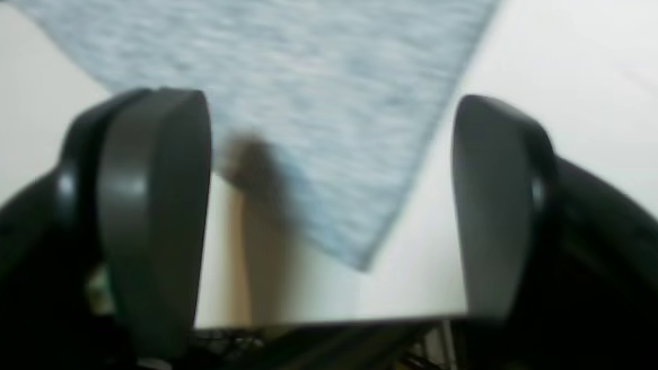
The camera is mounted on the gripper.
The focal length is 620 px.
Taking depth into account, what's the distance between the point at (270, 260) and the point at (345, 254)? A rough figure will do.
19 millimeters
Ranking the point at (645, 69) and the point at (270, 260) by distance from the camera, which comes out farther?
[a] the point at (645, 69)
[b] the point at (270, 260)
[b]
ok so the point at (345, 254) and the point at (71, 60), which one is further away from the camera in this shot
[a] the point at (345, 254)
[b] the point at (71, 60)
[b]
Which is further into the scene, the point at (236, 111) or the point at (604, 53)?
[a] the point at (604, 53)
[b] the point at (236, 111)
[b]
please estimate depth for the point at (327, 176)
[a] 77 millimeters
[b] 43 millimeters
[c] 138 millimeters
[c]
